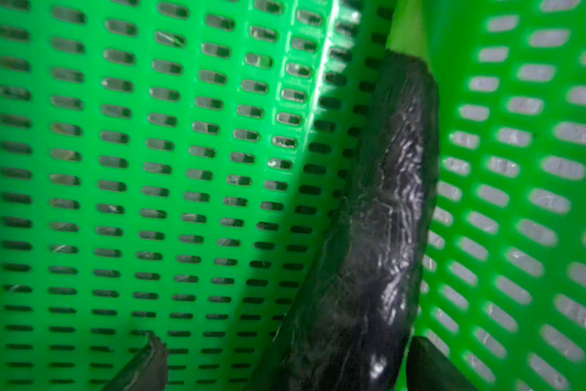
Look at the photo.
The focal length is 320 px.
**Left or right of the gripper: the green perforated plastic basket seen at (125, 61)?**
It's left for the green perforated plastic basket seen at (125, 61).

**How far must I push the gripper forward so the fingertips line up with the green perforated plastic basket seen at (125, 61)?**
The green perforated plastic basket seen at (125, 61) is 3.0 cm ahead.

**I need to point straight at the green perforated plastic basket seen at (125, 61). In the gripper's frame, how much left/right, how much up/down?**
To center the green perforated plastic basket seen at (125, 61) on the tool axis, the gripper moves 4.4 cm to the left and 7.5 cm up.

